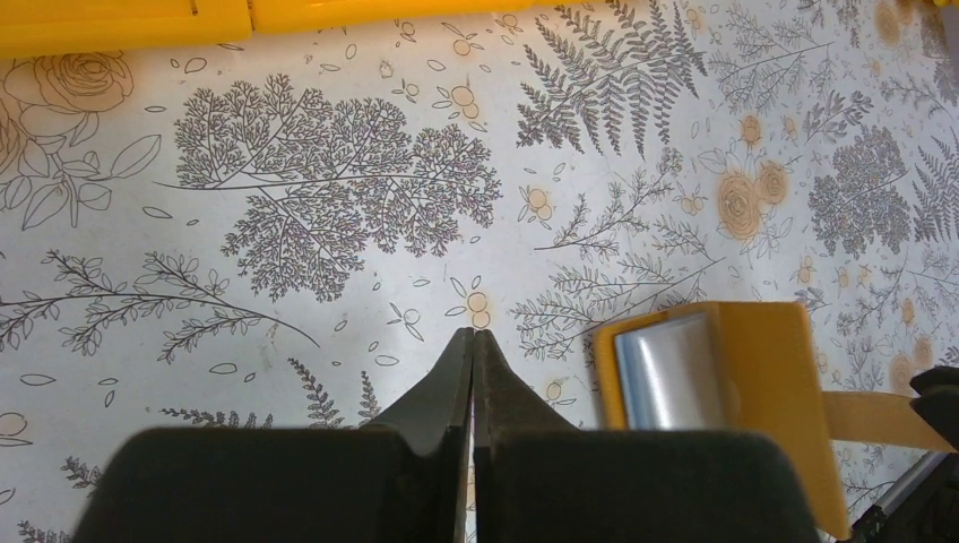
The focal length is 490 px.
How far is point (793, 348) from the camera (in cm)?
23.1
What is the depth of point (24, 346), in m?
0.149
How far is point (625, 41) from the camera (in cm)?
27.6
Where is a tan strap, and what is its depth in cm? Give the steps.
Position in the image: (883, 413)
Edge pixels: (885, 445), (891, 393)
Apparent size = √((891 − 885)² + (445 − 393)²) = 52 px
Actual size ≈ 2.1 cm
Depth = focal length × actual size ÷ apparent size = 490 × 2.1 ÷ 52 = 19.8 cm
